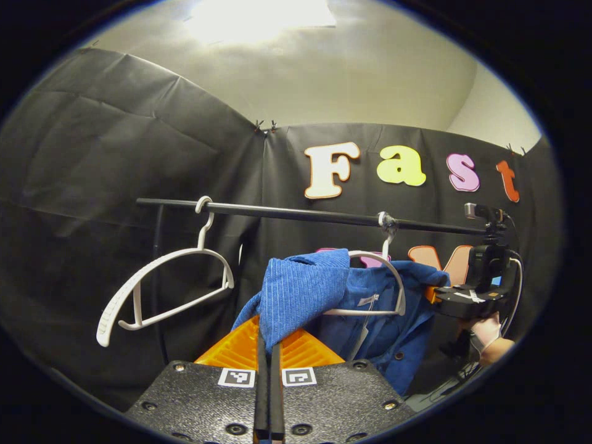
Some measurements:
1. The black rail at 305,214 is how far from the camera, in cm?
29.0 cm.
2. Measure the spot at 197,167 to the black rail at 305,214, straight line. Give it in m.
0.558 m.
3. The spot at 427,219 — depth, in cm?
67.8 cm.
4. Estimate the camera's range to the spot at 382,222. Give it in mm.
294 mm.
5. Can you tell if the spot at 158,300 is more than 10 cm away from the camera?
Yes.
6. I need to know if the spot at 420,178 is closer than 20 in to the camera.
No.
